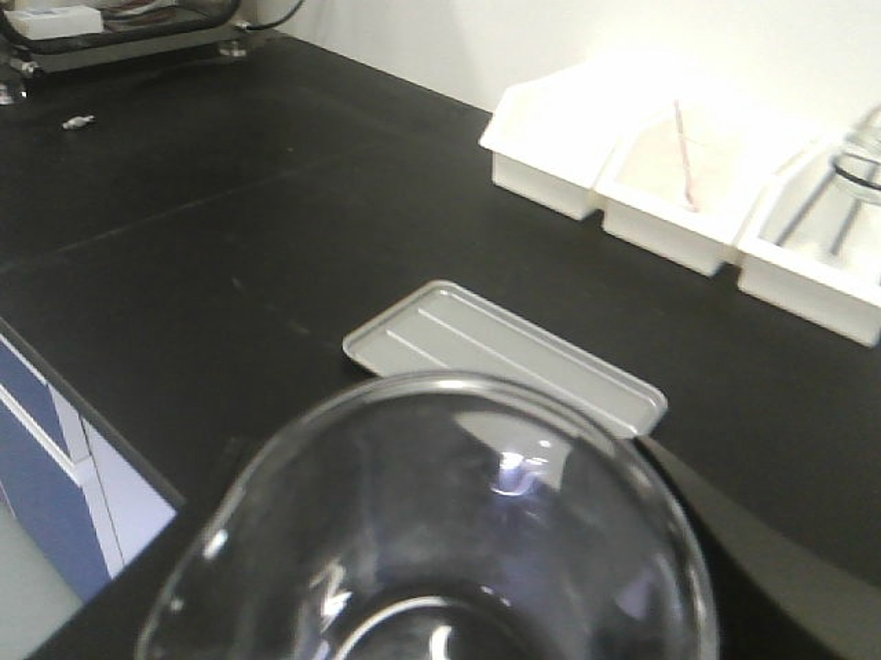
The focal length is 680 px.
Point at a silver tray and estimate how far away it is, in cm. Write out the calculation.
Position in the image: (442, 326)
Edges: (375, 318), (662, 393)
Span in the image = √((662 - 375)² + (393 - 318)²) = 297 px
Physical span ≈ 24.7 cm
Distance = focal length · physical span / span in the image = 680 · 24.7 / 297 = 56.6 cm
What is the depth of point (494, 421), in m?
0.114
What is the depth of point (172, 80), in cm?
104.4
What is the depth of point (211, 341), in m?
0.563
